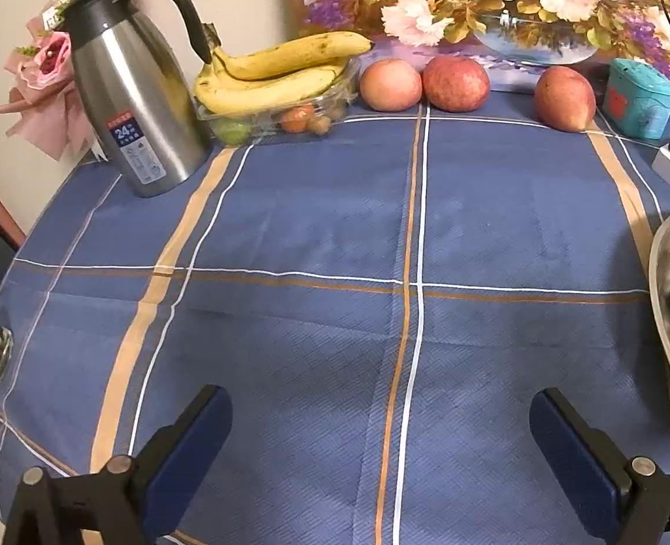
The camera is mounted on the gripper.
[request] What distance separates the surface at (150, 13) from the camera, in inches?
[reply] 16.9 in
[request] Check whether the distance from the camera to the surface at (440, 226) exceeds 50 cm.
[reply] no
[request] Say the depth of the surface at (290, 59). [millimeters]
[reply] 357 mm
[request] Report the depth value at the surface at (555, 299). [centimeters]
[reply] 22.0 cm
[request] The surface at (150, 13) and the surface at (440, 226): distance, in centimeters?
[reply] 59.0 cm
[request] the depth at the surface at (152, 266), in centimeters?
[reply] 32.2 cm
